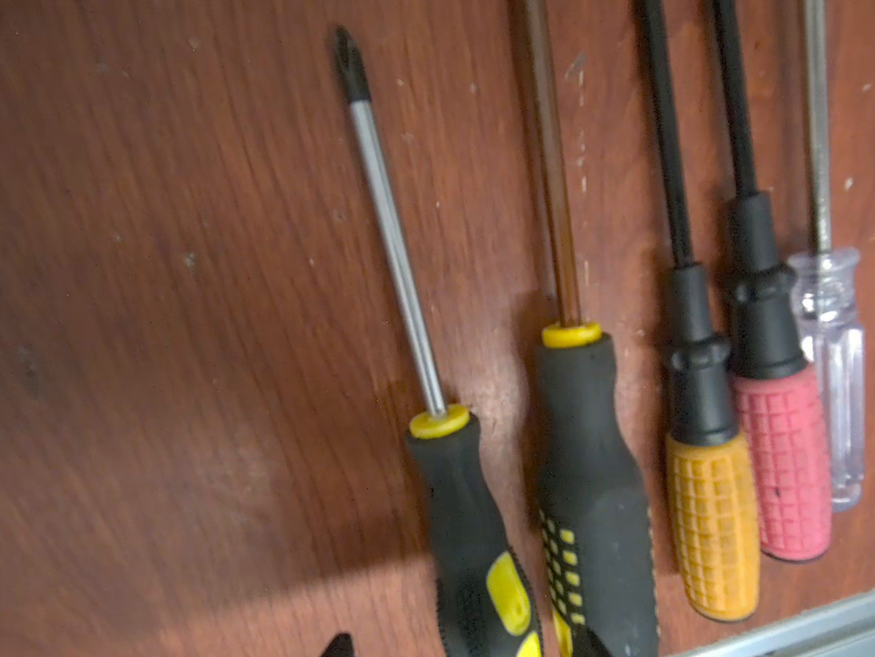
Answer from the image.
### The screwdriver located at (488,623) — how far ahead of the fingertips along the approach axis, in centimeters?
1.1 cm

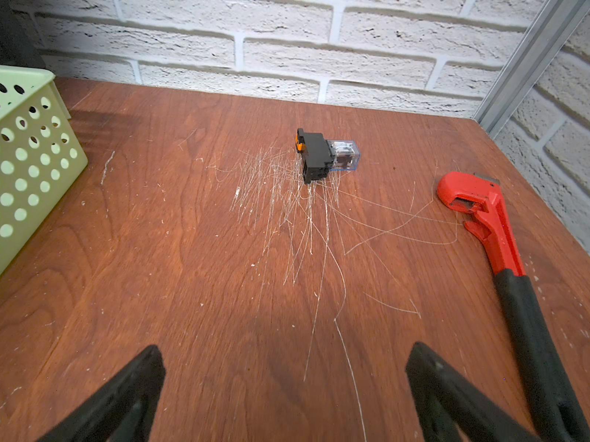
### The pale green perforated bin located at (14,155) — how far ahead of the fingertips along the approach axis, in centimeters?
12.7 cm

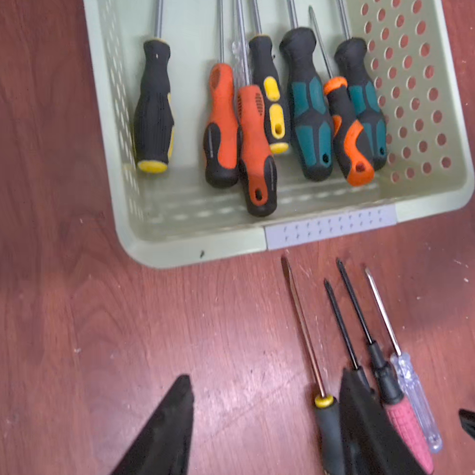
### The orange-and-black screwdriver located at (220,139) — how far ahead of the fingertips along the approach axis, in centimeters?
15.1 cm

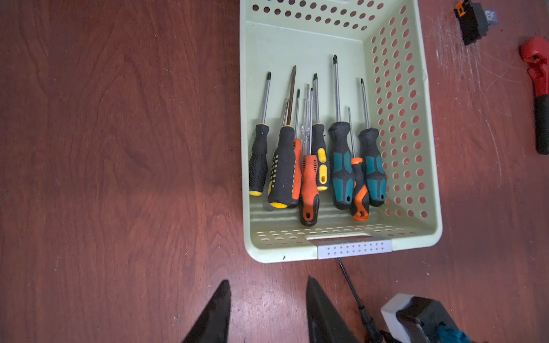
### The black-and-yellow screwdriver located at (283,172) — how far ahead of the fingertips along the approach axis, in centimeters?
13.3 cm

